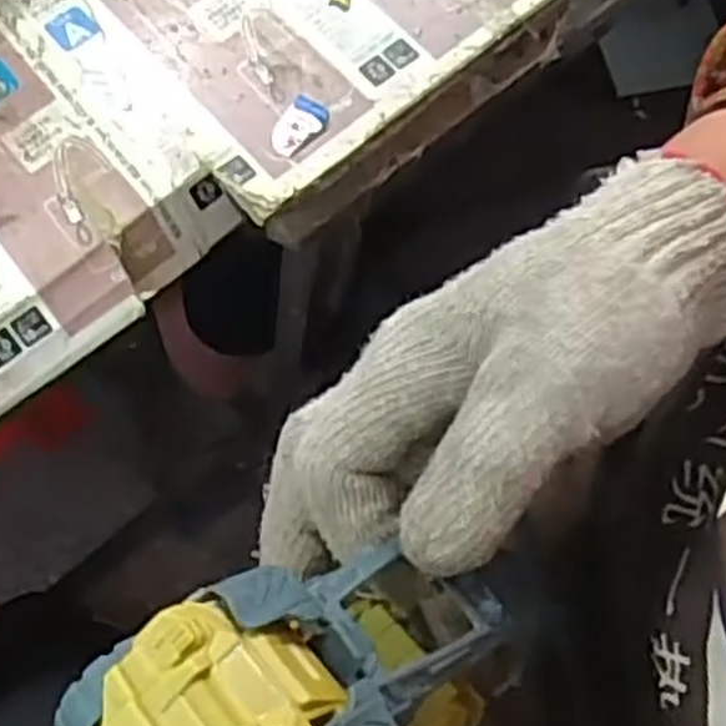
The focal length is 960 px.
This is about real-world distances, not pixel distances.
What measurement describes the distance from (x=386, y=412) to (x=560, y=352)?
0.176 feet

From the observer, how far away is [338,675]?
25.6 centimetres

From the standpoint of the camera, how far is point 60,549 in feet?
3.37

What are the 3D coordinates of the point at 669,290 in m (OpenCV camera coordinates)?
(0.087, -0.022, 0.289)

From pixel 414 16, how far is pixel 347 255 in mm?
115

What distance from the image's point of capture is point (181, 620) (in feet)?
0.78

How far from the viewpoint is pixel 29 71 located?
15.94 inches

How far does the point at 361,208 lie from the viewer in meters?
0.44

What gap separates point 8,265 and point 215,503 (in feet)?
1.72

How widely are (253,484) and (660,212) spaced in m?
0.65

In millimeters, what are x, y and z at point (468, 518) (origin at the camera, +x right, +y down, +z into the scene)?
(28, 43, 278)

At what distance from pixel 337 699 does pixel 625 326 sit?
0.416 ft

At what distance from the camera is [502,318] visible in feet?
0.94

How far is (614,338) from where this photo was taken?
0.28m

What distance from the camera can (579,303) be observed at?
280 mm

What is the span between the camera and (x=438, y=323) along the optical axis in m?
0.29

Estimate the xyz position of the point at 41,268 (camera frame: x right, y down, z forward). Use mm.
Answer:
(-133, -39, 383)

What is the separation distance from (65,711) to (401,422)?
12.2cm
